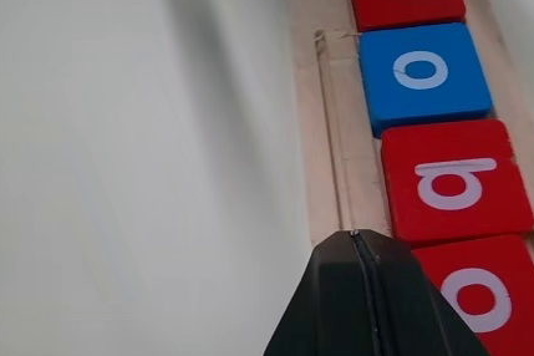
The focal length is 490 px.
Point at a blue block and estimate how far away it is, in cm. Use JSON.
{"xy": [423, 71], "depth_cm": 13.1}
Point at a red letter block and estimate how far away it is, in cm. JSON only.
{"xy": [487, 276], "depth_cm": 10.6}
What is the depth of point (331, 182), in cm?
12.6
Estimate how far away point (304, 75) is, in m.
0.14
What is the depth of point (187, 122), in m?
0.14
